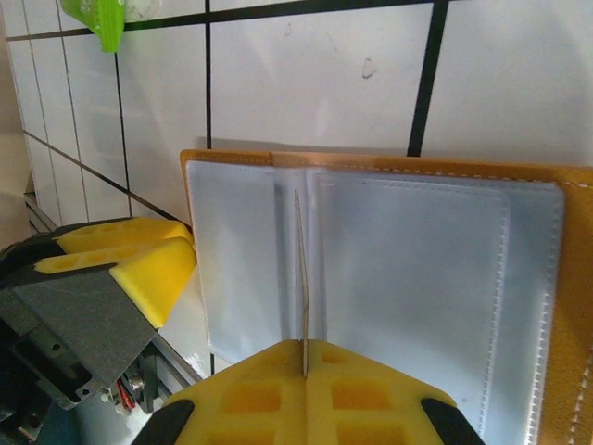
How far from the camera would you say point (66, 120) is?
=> about 31.4 cm
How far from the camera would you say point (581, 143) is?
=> about 7.3 cm
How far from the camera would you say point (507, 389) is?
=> about 8.6 cm
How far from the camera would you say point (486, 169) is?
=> about 8.2 cm
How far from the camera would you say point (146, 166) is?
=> about 21.9 cm
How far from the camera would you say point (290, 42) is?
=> about 12.0 cm
